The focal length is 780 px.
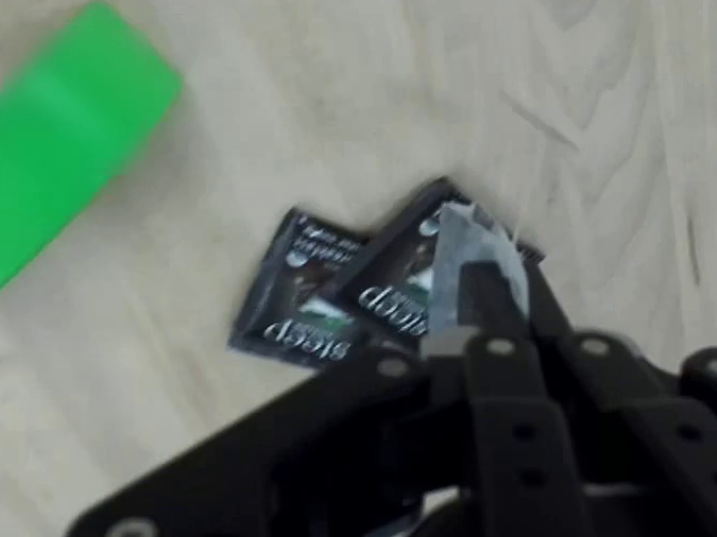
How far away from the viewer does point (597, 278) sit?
0.337m

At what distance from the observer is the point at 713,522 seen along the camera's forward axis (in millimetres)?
82

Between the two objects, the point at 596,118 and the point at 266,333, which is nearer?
the point at 596,118

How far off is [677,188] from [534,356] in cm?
21.5

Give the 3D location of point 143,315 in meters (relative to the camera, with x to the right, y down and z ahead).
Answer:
(-0.094, 0.020, 0.342)

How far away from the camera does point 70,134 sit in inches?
9.33

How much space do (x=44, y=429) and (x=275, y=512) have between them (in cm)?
31.4

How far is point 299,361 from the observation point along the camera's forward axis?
348 millimetres

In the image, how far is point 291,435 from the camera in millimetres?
104

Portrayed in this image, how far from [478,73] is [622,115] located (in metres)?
0.059

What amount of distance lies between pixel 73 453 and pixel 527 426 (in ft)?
1.094

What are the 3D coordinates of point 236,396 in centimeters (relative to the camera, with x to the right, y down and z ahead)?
(-5.7, 6.0, 36.9)

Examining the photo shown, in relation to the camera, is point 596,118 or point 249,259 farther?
point 249,259

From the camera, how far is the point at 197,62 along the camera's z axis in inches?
11.07

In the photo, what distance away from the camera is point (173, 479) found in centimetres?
9.6

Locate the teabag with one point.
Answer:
(456, 261)

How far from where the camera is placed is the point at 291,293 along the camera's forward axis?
329mm

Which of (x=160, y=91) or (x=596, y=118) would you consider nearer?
(x=160, y=91)
